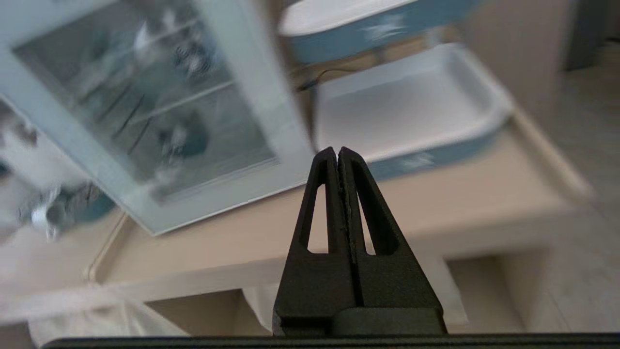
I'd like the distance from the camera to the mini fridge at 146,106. 48.8 centimeters or so.
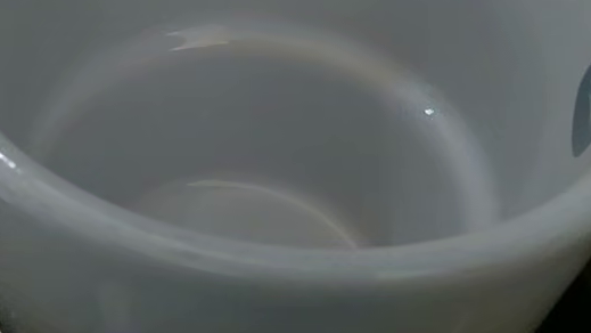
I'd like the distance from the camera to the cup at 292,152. 13.8 centimeters or so.
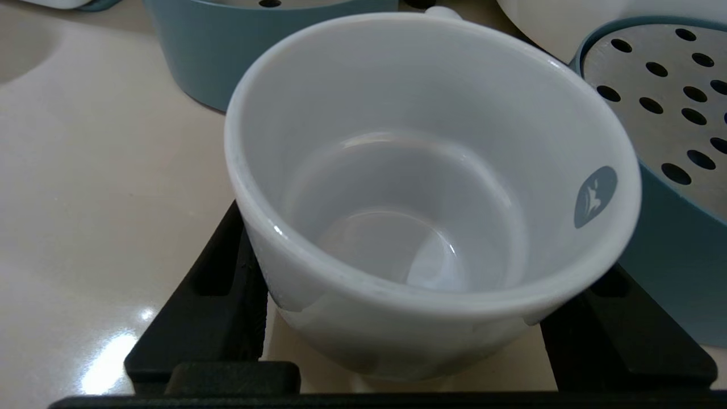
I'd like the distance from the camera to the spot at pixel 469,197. 13.2 centimeters or so.
